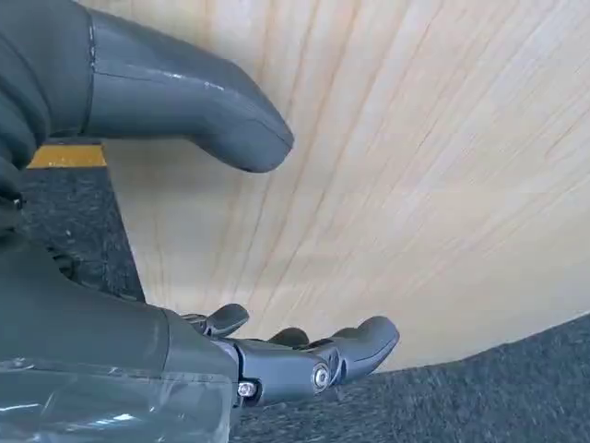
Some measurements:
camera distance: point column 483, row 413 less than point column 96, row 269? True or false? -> false
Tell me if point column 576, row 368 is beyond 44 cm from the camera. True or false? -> true
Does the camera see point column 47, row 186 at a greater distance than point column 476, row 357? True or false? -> false
